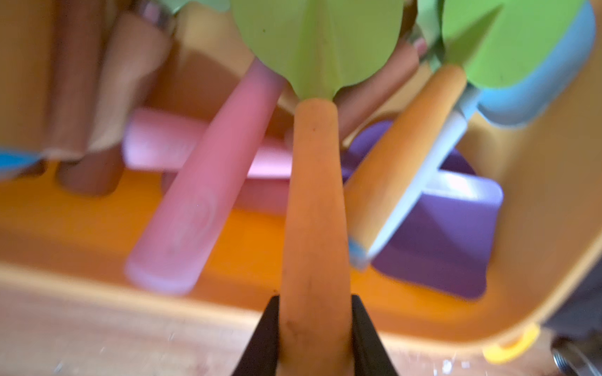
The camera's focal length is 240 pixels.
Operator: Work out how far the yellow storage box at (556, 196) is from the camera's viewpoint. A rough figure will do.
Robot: About 13 cm.
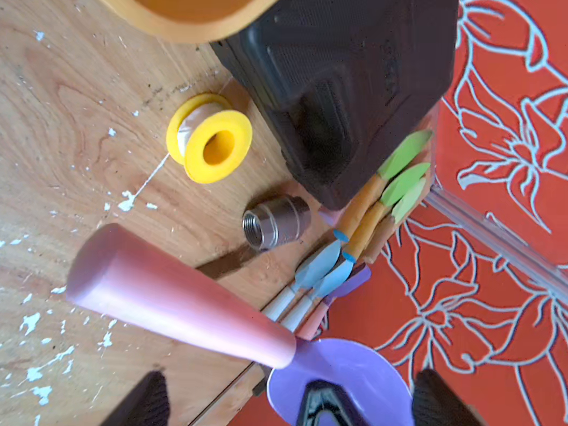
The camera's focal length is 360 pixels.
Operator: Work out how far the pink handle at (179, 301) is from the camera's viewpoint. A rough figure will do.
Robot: About 14 cm.
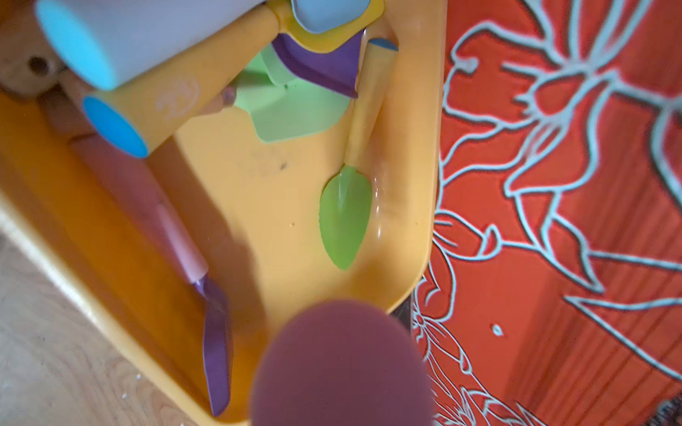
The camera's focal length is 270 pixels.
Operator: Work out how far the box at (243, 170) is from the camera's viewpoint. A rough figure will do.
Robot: About 21 cm.
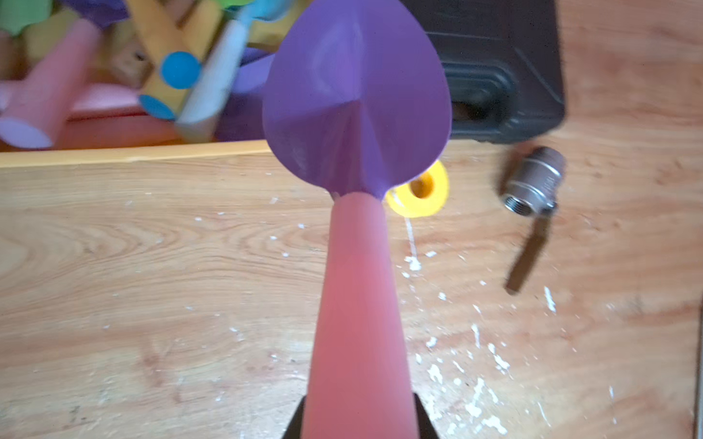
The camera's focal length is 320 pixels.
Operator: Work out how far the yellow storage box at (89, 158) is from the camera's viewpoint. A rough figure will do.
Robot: About 20 cm.
